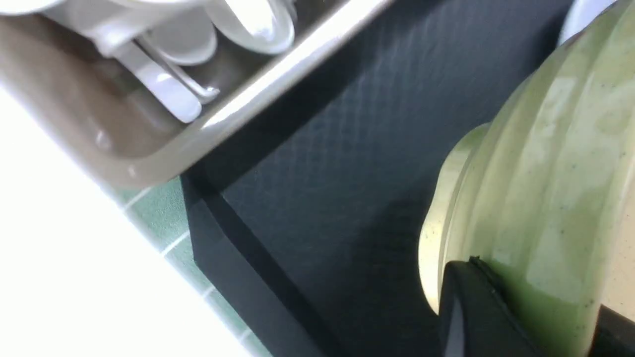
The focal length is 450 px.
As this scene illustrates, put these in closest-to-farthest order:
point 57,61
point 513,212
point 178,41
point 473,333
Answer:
point 473,333, point 513,212, point 57,61, point 178,41

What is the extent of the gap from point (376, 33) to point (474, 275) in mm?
259

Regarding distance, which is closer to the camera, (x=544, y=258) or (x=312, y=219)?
(x=544, y=258)

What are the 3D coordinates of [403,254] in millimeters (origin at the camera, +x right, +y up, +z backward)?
(61, -52, -329)

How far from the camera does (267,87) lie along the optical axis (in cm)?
22.2

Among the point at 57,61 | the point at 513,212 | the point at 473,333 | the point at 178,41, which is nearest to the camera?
the point at 473,333

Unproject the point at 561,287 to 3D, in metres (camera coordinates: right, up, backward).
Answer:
(0.049, -0.021, -0.092)

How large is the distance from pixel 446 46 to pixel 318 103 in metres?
0.109

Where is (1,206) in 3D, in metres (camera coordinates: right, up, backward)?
(-0.199, -0.014, -0.281)

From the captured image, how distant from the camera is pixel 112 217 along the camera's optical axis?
293 millimetres

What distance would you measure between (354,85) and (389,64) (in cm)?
3.1

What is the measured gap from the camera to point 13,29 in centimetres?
21.2

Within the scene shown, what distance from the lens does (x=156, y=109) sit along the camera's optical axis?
29.9 centimetres

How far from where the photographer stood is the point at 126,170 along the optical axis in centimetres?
21.1

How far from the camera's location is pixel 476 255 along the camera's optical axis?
0.119m

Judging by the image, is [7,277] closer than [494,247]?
No

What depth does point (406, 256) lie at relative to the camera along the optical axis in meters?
0.329

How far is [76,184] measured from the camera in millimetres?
289

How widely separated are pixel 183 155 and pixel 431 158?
192 millimetres

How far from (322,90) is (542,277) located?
0.246 m

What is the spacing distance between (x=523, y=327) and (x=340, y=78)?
0.841 feet

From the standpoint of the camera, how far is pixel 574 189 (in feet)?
0.307

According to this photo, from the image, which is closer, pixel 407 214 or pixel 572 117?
pixel 572 117
